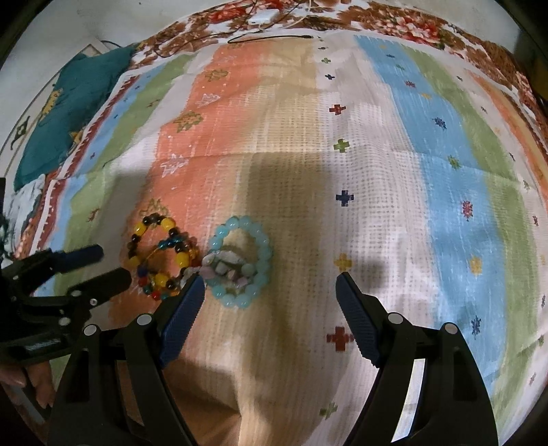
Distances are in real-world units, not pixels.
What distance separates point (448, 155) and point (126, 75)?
0.84 metres

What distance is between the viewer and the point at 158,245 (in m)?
0.19

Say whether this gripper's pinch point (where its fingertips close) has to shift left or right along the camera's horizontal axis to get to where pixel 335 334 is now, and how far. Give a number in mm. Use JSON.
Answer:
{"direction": "right", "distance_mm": 44}

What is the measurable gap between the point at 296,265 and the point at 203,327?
9.2 centimetres

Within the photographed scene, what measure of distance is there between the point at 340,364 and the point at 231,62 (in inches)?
18.28

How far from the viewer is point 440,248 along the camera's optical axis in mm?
138

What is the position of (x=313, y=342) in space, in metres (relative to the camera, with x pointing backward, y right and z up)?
(-0.133, 0.029, -0.085)

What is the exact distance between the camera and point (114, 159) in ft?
0.79

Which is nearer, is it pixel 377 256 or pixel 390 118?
pixel 377 256

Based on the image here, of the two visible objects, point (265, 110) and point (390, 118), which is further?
point (265, 110)

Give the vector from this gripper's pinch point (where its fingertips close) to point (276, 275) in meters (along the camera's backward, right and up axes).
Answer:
(-0.030, 0.001, -0.002)

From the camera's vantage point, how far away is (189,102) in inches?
10.92

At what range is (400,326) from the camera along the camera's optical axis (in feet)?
0.21

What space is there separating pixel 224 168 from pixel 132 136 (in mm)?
215

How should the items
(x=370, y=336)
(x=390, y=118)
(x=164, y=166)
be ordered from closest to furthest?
(x=370, y=336) → (x=390, y=118) → (x=164, y=166)

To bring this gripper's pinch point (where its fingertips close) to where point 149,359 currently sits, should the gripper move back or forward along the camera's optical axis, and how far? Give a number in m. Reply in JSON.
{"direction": "back", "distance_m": 0.079}

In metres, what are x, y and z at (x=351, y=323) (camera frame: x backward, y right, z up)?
(-0.087, 0.037, -0.047)

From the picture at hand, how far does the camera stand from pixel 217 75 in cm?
29.3

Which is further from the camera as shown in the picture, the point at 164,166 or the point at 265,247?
the point at 164,166

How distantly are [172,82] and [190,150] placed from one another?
254mm

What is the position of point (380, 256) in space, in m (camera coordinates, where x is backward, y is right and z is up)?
(-0.148, 0.084, -0.024)

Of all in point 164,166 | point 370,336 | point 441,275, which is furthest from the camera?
point 164,166

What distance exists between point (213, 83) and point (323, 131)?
22.3cm

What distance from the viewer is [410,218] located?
0.15m

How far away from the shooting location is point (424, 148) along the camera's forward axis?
0.17 m

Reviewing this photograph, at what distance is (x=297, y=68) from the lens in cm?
27.5

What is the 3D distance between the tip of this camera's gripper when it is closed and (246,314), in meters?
0.04
